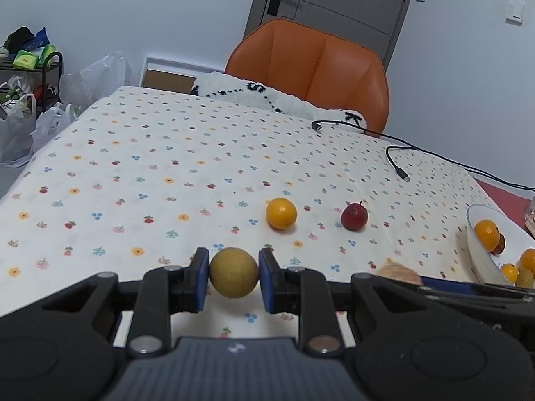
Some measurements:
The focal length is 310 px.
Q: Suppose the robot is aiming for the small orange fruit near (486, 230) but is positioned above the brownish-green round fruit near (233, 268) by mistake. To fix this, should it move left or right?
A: right
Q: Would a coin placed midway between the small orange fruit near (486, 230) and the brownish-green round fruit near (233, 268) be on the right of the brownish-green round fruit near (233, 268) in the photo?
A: yes
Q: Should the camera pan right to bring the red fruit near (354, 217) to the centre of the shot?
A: yes
